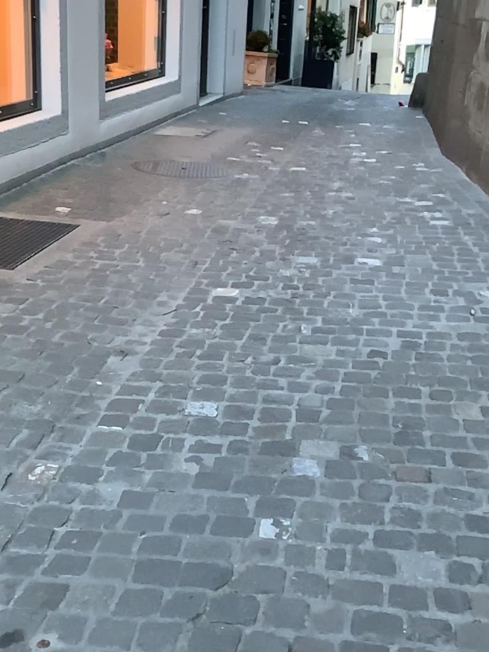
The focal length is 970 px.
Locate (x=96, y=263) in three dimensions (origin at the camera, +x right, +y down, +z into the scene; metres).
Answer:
(-0.67, -0.28, 4.40)

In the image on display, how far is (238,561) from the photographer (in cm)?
218

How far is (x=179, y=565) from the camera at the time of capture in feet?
7.11

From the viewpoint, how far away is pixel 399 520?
2352 mm

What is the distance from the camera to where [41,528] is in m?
2.31

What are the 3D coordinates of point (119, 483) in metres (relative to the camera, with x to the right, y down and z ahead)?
(-0.33, 0.41, 2.53)

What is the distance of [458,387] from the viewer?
312cm

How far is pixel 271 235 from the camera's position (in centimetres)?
495

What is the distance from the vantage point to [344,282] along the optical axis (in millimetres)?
4212

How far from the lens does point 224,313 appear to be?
12.4ft

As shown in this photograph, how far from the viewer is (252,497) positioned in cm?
246

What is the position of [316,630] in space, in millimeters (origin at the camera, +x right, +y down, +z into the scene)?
(143, 604, 1947)
